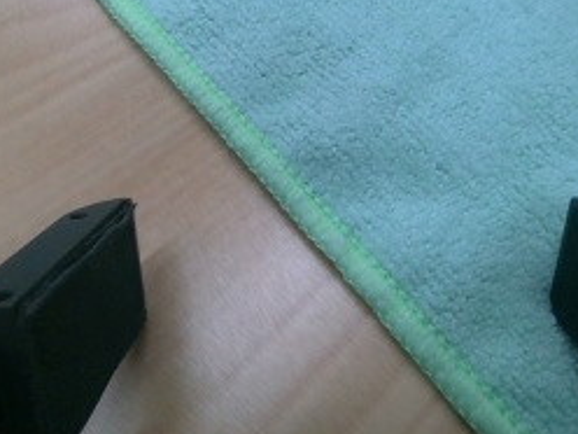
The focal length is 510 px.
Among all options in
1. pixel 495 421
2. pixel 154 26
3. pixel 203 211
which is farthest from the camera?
pixel 154 26

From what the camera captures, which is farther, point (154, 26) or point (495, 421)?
point (154, 26)

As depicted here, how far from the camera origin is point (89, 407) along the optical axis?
0.243 ft

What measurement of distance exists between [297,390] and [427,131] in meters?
0.059

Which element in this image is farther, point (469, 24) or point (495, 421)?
point (469, 24)

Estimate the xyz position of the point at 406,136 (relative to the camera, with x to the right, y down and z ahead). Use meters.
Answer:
(0.025, -0.017, 0.104)

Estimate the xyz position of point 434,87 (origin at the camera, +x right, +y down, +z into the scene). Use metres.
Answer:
(0.032, -0.028, 0.110)

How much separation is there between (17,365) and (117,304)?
0.069 ft

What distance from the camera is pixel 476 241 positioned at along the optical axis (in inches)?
3.70

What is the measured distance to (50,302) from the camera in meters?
0.065

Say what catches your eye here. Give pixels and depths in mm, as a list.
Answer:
- cloth (546, 103): 109 mm

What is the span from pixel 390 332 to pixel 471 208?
0.029m

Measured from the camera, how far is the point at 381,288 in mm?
100

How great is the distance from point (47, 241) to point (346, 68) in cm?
7.2

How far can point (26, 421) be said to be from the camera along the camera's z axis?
0.210 ft

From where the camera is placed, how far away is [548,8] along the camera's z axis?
12.3 centimetres

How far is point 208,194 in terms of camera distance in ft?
0.366

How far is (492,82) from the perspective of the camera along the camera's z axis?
0.112m
